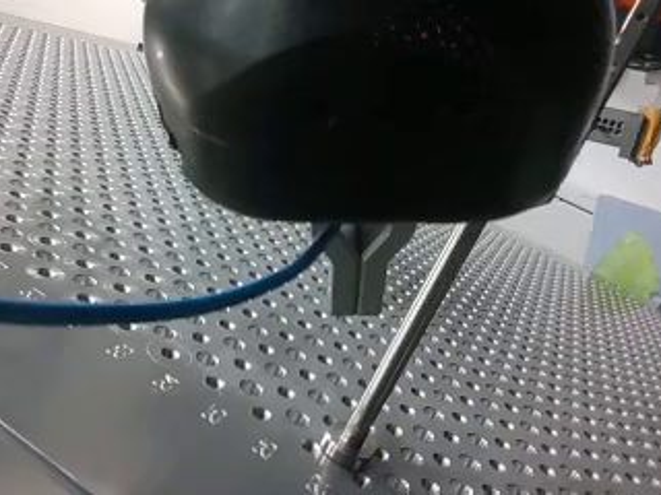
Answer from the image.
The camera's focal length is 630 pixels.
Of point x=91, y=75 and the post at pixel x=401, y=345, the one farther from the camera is point x=91, y=75.
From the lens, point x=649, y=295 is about 78 centimetres away.
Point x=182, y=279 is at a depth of 28 centimetres.
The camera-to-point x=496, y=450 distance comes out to 26 centimetres.
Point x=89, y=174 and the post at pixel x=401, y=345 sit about 23 centimetres from each other.
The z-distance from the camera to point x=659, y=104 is 37 centimetres.
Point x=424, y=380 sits 29 centimetres from the camera.
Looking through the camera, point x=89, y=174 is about 35 centimetres away.
